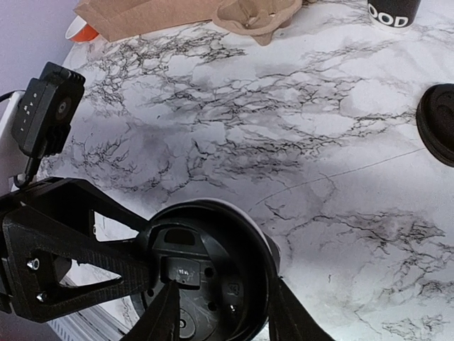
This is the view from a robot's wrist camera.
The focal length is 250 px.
How far across, left or right, is the black paper cup at pixel column 393, row 15 from the jaws?

0.200 m to the right.

Vertical misalignment, gripper frame, to the black paper cup at pixel column 393, row 15: how much and which way?

0.161 m up.

How far must the jaws travel forward to reach the level of the black paper cup at pixel column 393, row 15?

0.192 m.

